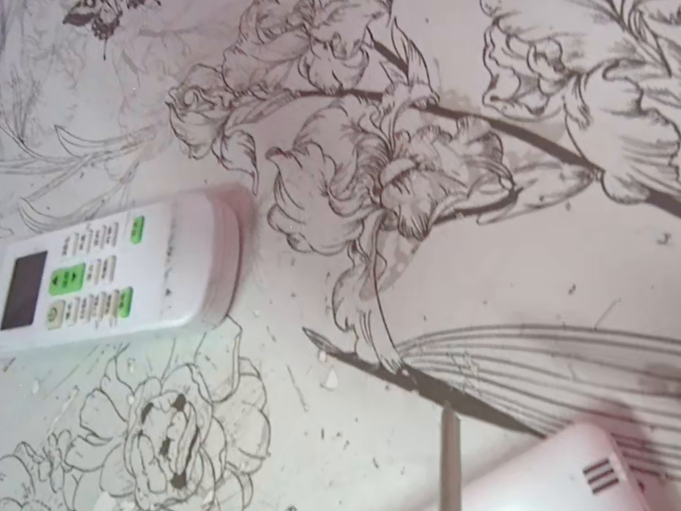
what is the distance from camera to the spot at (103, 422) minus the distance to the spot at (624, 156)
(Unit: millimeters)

108 mm

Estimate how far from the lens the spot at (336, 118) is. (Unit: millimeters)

260 mm

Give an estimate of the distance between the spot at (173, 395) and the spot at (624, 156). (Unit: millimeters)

199 mm

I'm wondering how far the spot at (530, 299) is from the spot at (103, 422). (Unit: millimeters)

200 mm

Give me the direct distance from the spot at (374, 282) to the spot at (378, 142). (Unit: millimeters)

54 mm

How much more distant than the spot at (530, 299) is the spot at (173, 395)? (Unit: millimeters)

82 mm

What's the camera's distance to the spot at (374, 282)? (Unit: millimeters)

225 mm

